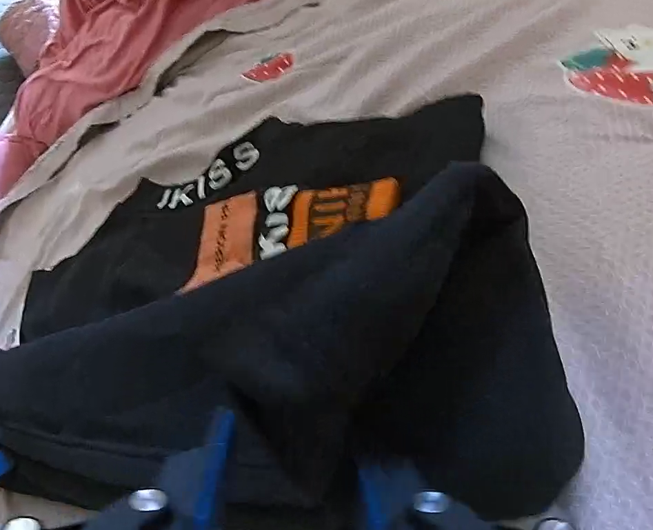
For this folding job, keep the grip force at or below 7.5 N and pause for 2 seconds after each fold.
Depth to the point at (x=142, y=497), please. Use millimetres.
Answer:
roughly 70 mm
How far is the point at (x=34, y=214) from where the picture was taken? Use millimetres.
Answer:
roughly 510 mm
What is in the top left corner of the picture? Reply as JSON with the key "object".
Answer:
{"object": "crumpled pink cloth"}
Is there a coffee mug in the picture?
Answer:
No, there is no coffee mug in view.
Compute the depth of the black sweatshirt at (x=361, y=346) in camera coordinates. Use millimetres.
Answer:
roughly 101 mm
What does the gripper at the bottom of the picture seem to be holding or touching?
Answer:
Black fabric
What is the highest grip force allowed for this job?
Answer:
The highest grip force allowed is 7.5 N.
